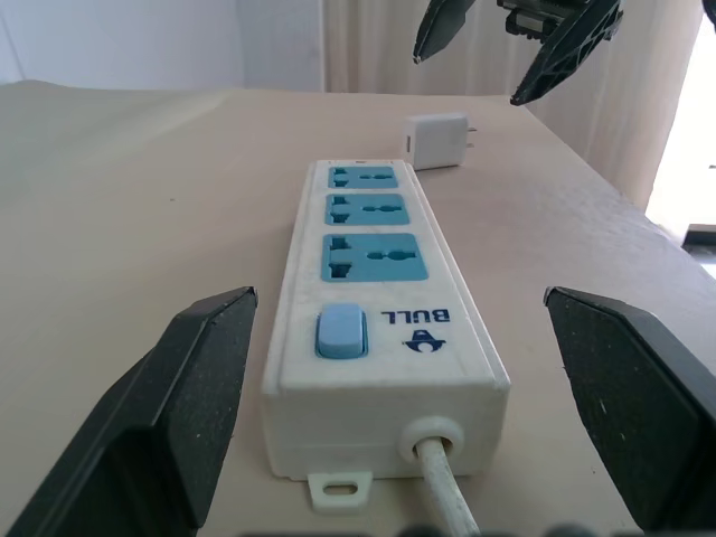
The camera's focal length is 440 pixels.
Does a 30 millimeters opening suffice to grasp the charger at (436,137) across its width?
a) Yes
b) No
b) No

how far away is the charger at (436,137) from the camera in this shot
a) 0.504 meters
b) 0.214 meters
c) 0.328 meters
c) 0.328 meters

